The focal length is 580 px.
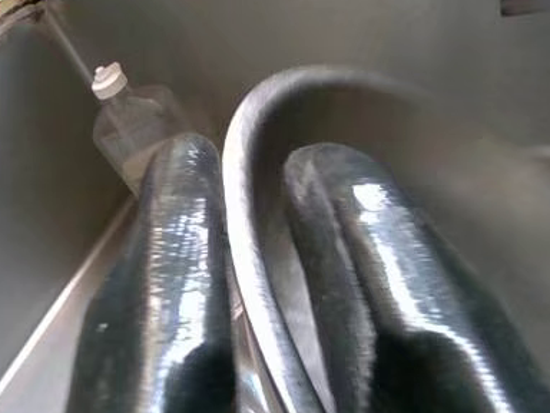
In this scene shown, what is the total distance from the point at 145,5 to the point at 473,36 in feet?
0.831

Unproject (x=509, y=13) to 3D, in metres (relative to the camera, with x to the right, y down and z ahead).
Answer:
(0.144, -0.119, 0.364)

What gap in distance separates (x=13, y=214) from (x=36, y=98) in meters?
0.108

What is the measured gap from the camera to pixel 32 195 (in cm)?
49.2

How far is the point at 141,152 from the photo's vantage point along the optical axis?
48.1 centimetres

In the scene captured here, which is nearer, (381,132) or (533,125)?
(381,132)

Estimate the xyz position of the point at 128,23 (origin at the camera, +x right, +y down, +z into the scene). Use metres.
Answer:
(-0.128, -0.159, 0.480)

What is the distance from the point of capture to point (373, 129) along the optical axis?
18.5 cm

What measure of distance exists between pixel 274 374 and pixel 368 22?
0.362 meters

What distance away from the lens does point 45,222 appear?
50.3 cm

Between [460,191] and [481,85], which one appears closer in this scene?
[460,191]

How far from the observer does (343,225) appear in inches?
2.94

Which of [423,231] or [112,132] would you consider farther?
[112,132]

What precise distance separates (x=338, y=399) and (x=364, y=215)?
0.078 feet

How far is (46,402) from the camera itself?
452mm

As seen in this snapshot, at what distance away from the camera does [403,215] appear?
0.073 meters

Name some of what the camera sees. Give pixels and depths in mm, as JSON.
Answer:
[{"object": "large shiny steel bowl", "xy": [351, 128], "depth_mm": 176}]

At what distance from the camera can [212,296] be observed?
62mm
